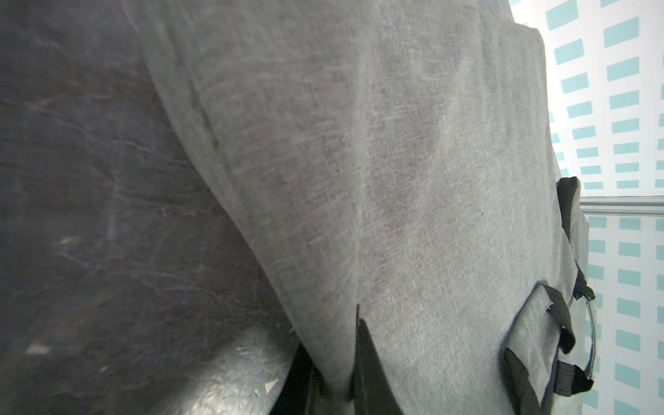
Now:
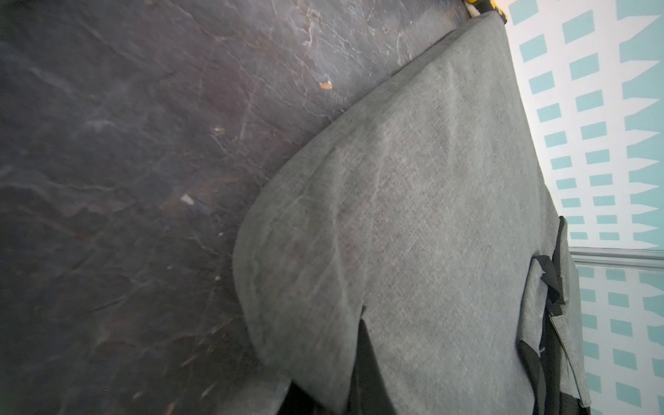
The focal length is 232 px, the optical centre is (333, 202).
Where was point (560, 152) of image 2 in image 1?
[579, 98]
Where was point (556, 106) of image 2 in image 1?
[578, 44]
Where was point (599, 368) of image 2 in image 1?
[601, 317]
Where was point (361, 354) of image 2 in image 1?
on the gripper
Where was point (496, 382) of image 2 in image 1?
[481, 401]
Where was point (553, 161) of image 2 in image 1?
[570, 109]
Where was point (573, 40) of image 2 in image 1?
out of view
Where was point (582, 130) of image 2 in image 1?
[608, 71]
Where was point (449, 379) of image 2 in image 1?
out of view
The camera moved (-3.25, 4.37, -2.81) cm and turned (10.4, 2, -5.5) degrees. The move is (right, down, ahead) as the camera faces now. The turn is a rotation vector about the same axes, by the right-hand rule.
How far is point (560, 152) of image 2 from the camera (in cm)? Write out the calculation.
In image 1: (579, 98)
Lens distortion: small, but non-square pixels can throw off triangulation
Estimated depth ≈ 47.2 cm
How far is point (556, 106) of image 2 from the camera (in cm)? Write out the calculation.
In image 1: (578, 44)
Lens distortion: small, but non-square pixels can throw off triangulation
Estimated depth ≈ 42.0 cm
